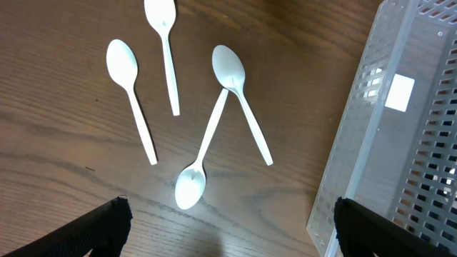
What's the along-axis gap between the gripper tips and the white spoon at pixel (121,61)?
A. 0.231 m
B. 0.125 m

A. 0.231 m

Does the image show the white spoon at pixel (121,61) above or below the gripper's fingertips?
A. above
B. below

A. above

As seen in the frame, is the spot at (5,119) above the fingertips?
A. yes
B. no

A. yes

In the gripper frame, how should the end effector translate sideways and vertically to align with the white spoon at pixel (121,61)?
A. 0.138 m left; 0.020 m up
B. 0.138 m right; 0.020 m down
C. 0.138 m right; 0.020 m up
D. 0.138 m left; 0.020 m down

A. 0.138 m left; 0.020 m up

